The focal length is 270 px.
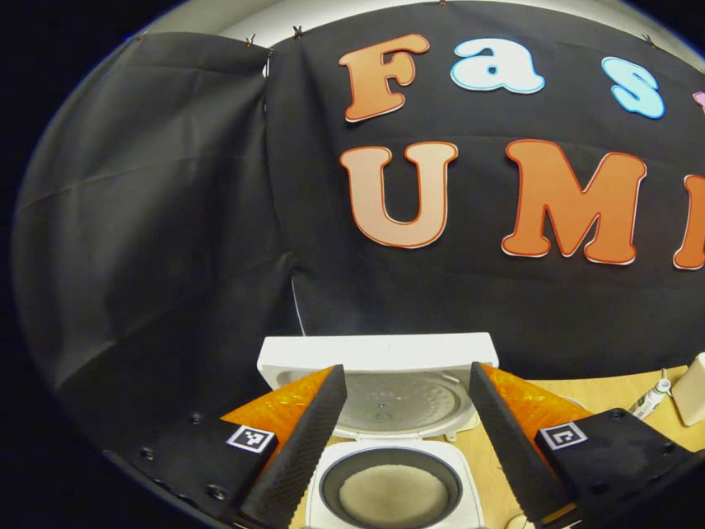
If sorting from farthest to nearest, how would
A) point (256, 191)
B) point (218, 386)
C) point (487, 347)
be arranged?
point (256, 191), point (218, 386), point (487, 347)

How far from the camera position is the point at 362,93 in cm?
62.2

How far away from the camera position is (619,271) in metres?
0.377

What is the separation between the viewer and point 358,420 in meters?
0.308

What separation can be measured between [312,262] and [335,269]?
0.096 metres

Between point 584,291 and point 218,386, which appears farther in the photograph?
point 218,386

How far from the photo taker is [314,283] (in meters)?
1.012

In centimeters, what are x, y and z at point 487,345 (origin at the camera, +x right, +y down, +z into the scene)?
(11.8, 8.5, 20.4)

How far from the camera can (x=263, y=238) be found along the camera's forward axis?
34.72 inches

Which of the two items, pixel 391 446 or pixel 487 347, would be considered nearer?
pixel 487 347

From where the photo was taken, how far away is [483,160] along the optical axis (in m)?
0.508

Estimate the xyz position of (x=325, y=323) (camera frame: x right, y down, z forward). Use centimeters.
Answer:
(-11.7, 27.6, 107.0)

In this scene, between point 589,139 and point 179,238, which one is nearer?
point 589,139

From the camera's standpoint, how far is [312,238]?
93.3cm

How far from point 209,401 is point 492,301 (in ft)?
3.019

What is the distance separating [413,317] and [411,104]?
0.711 meters

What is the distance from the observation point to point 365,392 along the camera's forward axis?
0.255 m

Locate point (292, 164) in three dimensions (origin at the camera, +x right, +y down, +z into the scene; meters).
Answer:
(-0.221, -0.388, 0.844)

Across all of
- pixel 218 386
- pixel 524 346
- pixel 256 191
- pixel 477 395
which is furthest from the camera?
pixel 256 191

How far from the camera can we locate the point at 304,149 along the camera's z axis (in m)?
0.808

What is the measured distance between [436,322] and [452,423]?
48.0cm

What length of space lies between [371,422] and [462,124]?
70.2cm

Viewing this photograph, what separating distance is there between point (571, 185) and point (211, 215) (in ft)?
3.052
